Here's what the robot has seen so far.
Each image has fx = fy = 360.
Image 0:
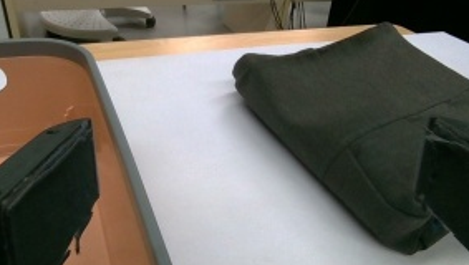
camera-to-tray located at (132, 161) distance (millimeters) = 151
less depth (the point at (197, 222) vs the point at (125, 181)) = point at (125, 181)
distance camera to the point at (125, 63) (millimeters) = 405
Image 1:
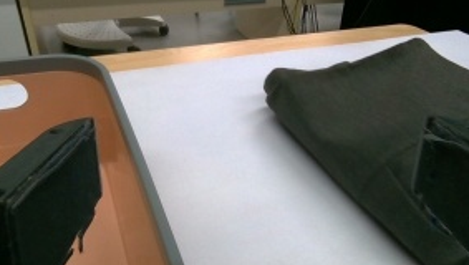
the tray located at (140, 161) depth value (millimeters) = 164
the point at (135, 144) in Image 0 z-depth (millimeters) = 296
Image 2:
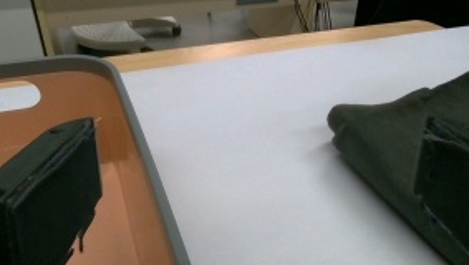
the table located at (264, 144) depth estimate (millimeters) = 326
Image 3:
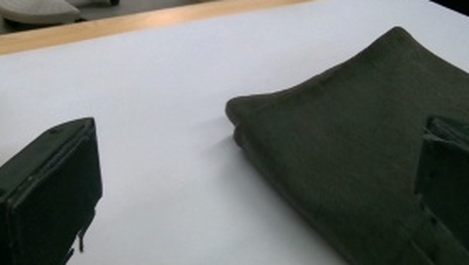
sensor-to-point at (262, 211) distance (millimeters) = 238
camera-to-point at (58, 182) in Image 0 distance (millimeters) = 76
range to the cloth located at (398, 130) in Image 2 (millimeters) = 275
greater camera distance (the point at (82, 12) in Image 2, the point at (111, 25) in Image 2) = point at (111, 25) in Image 2
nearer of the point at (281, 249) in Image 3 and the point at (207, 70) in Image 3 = point at (281, 249) in Image 3
